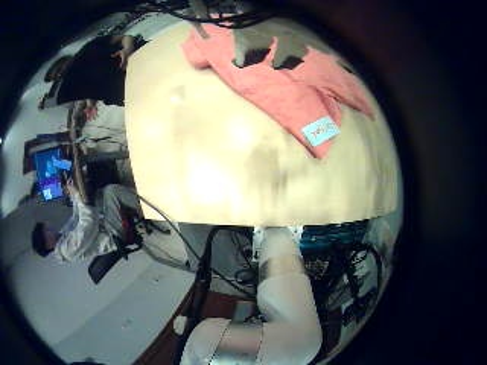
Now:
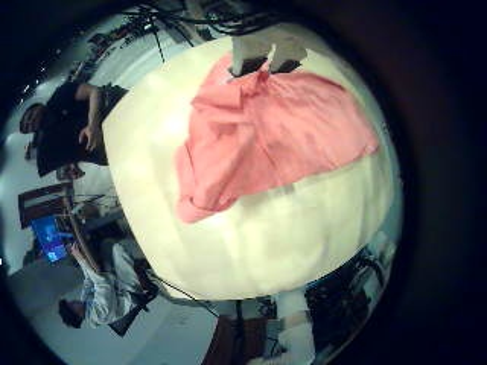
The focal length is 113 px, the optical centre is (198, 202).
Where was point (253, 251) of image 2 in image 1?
[239, 145]
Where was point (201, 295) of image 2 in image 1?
[174, 214]
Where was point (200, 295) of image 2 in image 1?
[173, 214]
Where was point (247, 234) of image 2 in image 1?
[235, 123]
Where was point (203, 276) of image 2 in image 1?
[180, 179]
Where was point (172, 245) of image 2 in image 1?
[159, 140]
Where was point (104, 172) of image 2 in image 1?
[114, 119]
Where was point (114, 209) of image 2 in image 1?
[117, 155]
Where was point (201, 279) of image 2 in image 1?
[178, 184]
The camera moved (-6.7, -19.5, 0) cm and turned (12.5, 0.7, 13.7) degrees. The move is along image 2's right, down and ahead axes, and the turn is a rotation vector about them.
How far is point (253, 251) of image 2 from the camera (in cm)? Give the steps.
In image 1: (239, 145)
Lens distortion: too large to triangulate
Depth by eye ≈ 22.8 cm
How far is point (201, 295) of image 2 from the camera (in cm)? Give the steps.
In image 1: (174, 214)
Lens distortion: too large to triangulate
Depth by eye ≈ 31.7 cm
